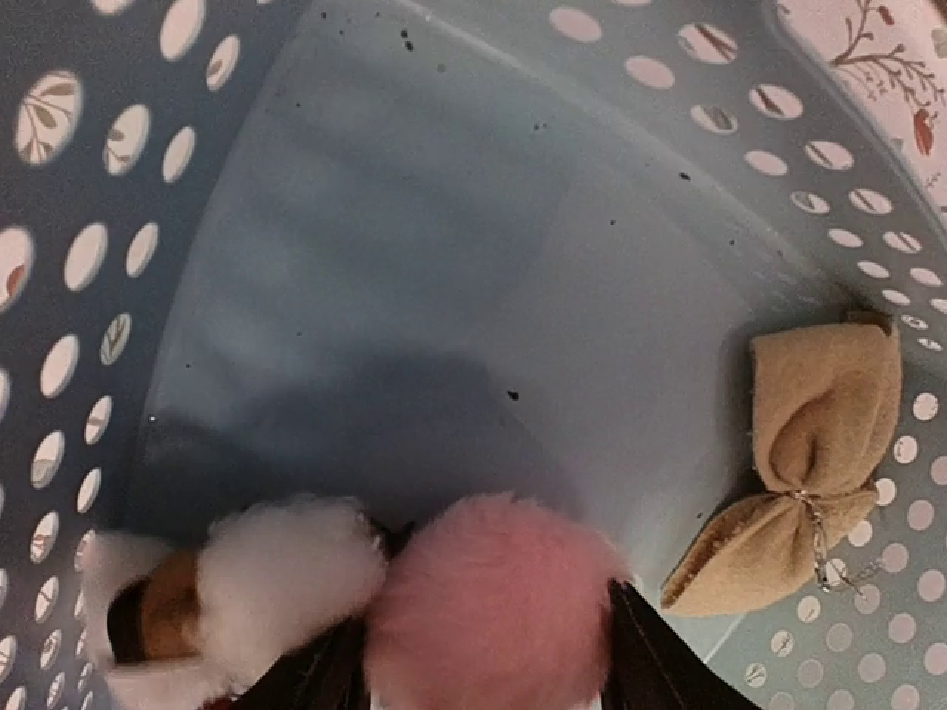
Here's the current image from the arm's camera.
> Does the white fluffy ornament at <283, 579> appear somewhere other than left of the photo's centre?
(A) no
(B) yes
(A) no
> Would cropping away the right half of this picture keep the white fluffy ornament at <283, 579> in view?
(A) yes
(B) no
(A) yes
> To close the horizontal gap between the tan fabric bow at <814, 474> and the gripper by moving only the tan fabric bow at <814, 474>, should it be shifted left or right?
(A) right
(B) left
(B) left
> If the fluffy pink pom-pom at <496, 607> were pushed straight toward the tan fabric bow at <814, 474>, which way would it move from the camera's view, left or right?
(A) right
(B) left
(A) right
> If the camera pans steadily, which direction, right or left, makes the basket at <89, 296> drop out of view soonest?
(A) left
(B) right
(B) right
